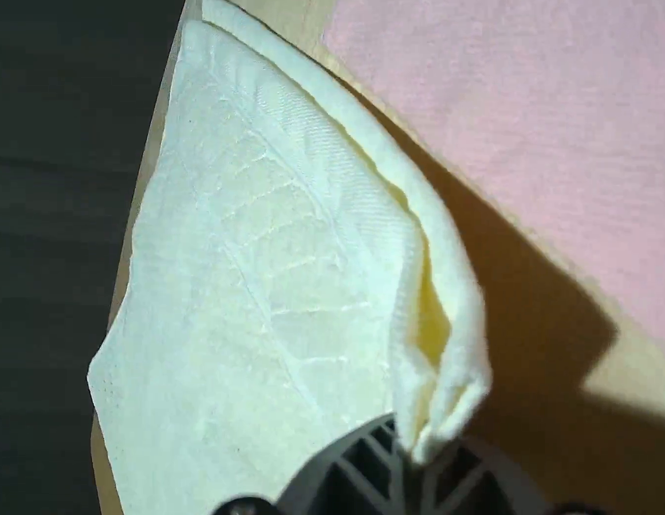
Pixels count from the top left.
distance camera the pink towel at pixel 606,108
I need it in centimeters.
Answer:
8.4cm
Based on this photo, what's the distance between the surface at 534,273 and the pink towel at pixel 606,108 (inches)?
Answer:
1.4in
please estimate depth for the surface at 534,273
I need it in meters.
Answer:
0.099m
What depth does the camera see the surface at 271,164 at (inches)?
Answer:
7.6in
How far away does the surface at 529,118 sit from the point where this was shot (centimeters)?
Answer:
9.9cm
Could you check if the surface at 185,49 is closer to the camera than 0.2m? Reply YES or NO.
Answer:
NO
